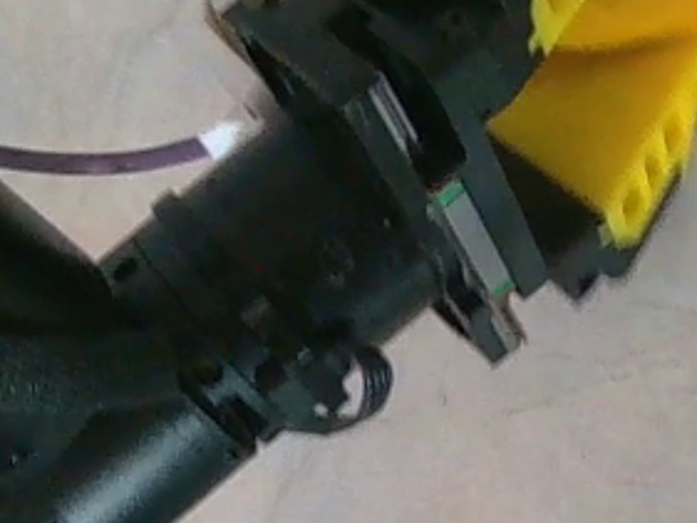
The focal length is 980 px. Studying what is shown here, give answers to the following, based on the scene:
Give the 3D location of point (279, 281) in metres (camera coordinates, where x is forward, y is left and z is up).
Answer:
(0.196, 0.014, -0.004)

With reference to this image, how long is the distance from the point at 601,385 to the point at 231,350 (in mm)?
152

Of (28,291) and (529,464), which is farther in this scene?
(529,464)

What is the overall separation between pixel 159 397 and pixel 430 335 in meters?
0.19

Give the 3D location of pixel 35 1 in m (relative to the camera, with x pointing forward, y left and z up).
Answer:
(0.607, 0.184, 0.153)

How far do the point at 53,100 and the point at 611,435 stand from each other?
1.415ft

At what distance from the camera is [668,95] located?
242 mm

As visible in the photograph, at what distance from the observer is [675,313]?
276mm

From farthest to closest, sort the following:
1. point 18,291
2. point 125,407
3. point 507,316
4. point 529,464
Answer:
point 529,464
point 507,316
point 125,407
point 18,291

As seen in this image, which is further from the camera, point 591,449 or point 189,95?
point 189,95

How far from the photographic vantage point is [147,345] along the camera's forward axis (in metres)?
0.18

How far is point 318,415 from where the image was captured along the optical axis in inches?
8.22

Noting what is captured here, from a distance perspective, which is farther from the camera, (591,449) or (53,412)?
(591,449)

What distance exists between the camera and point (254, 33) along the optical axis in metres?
0.20

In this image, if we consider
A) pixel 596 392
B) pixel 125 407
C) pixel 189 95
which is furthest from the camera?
pixel 189 95

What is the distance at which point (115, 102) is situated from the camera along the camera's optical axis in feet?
1.79

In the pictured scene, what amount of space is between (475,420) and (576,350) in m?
0.06

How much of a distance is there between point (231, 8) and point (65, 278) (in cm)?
7.0

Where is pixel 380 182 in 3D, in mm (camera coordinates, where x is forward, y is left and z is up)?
(193, -7, 15)

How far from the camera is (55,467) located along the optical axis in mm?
193

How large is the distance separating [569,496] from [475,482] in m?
0.05

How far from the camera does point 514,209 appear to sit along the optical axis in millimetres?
204

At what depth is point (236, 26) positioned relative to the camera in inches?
8.03
